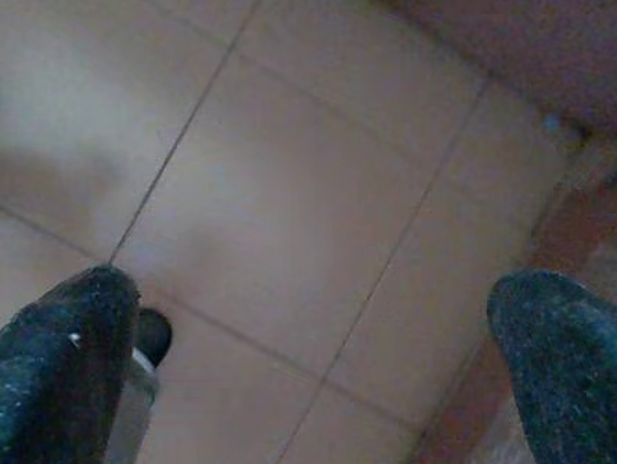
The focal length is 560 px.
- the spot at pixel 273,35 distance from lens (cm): 65.5
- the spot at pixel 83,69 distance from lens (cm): 62.6
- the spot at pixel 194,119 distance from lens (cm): 65.1
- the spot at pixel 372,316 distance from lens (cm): 68.5
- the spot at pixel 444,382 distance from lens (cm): 70.9
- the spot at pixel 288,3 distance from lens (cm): 65.3
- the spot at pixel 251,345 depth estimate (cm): 66.7
